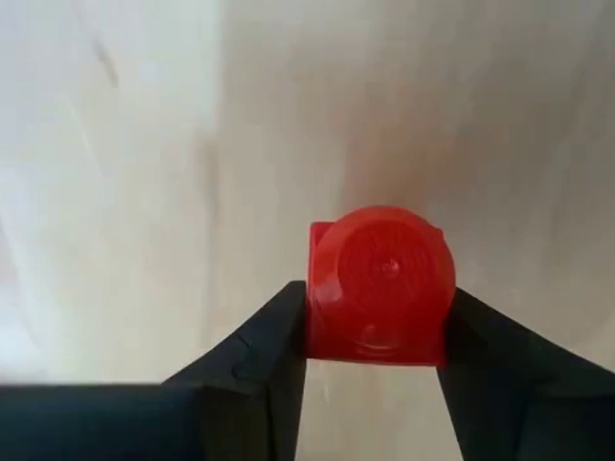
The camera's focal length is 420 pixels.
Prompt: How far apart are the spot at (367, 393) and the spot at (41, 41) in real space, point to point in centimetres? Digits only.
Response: 17.7

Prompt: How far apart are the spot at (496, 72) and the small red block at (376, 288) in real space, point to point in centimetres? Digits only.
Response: 6.9

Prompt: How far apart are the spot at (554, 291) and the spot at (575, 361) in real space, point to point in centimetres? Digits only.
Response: 8.3

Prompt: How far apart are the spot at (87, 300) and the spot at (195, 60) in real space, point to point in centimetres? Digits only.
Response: 12.5

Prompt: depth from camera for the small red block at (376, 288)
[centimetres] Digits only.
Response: 7.7

